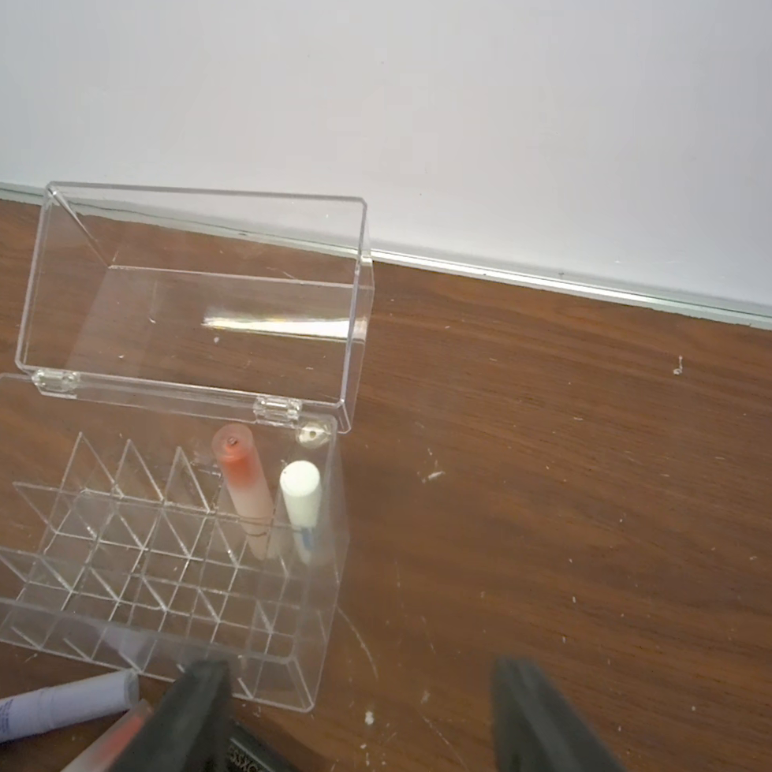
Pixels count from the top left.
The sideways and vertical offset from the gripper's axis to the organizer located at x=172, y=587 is 9.5 cm to the left and 14.7 cm down.
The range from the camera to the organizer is 30.4 cm.
